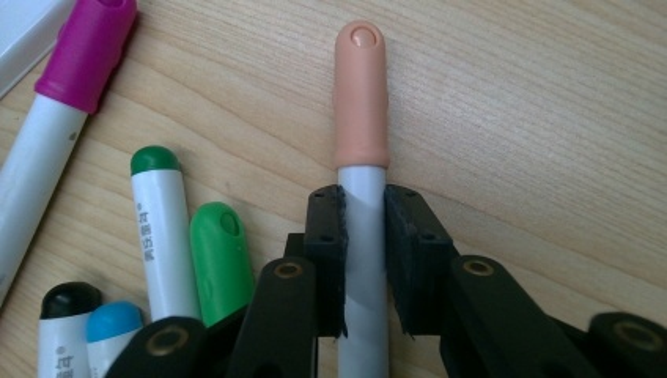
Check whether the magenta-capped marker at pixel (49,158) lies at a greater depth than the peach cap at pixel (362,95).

Yes

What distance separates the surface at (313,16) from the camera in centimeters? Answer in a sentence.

The camera sees the surface at (313,16) at a depth of 12.3 centimeters.

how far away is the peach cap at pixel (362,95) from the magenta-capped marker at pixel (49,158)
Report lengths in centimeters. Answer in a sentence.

The 3D distance between the magenta-capped marker at pixel (49,158) and the peach cap at pixel (362,95) comes to 10.8 centimeters.

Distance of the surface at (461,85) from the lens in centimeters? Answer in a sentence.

From the viewpoint of this photo, the surface at (461,85) is 11.5 centimeters away.

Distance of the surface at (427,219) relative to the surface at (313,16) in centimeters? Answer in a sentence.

Measured in 3D, the distance from the surface at (313,16) to the surface at (427,219) is 8.9 centimeters.

